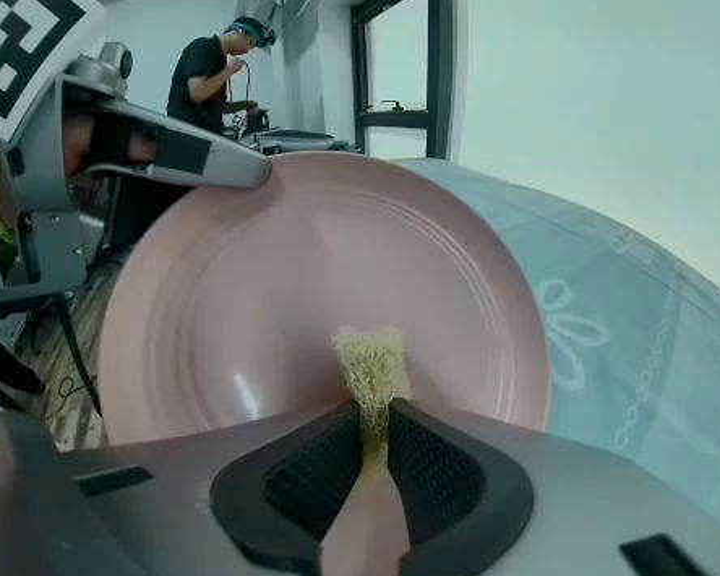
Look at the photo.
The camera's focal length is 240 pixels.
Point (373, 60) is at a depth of 1.367 meters.
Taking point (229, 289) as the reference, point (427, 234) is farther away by 0.024 meters.
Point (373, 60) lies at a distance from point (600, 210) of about 1.744 meters.
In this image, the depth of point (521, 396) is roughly 0.139 meters.
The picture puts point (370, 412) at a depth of 0.106 meters.
